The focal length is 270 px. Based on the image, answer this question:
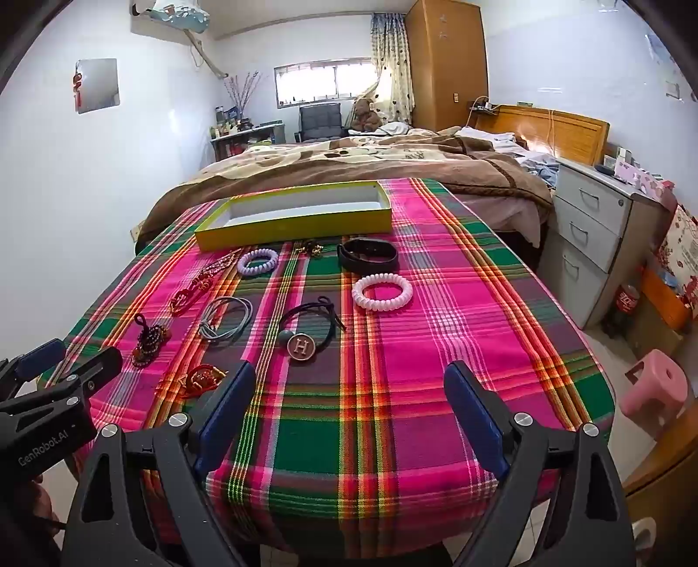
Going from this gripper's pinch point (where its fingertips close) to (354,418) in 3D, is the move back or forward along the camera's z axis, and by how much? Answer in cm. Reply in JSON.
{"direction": "forward", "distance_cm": 1.9}

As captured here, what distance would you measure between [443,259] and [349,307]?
0.128 meters

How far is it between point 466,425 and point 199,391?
0.551 feet

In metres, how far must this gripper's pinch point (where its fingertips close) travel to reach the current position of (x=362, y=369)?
0.052

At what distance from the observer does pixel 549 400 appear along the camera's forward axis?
134 millimetres

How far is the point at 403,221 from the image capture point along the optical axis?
1.217 feet

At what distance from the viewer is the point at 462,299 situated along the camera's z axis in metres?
0.228

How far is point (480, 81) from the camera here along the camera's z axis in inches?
63.94

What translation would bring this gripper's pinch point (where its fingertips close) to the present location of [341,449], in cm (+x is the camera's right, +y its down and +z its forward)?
(-0.4, 5.2, 0.4)

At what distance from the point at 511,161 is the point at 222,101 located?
306.8 centimetres

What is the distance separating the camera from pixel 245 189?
862 millimetres

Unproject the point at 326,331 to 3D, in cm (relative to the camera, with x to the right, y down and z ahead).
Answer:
(-1.6, 3.1, 21.1)

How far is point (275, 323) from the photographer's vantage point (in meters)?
0.222

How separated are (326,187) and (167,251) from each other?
30.0cm

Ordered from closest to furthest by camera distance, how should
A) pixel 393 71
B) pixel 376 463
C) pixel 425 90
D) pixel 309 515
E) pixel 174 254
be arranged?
pixel 309 515 → pixel 376 463 → pixel 174 254 → pixel 425 90 → pixel 393 71

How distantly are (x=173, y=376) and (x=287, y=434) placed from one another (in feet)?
0.368

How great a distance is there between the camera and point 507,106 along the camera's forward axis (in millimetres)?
1394

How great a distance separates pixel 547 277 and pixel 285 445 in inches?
49.25

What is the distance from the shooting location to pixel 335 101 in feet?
8.087

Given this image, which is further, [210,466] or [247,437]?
[247,437]

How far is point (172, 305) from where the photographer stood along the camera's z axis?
0.247 meters

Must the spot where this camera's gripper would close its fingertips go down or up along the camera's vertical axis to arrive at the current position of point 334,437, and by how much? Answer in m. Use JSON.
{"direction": "down", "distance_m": 0.047}

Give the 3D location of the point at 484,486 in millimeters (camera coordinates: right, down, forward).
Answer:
(74, 104, 102)

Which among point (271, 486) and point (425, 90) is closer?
point (271, 486)

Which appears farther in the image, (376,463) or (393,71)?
(393,71)

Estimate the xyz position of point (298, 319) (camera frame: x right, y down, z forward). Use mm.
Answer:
(-41, 23, 224)

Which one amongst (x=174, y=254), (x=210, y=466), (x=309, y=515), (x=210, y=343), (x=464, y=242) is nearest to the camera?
(x=210, y=466)
